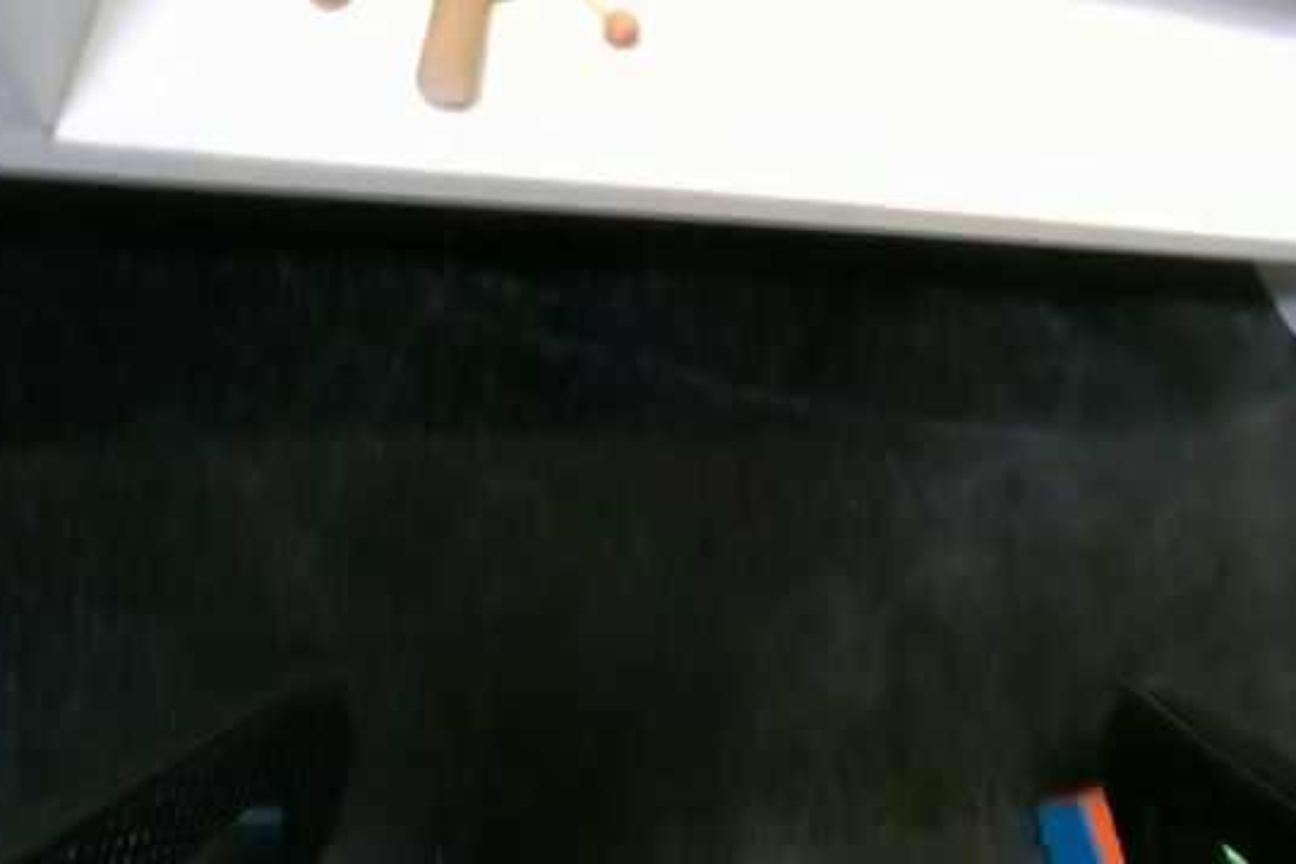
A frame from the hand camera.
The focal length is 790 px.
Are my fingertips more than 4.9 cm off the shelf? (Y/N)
Y
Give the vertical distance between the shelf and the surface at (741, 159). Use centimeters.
~0.0 cm
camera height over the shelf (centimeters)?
~17.1 cm
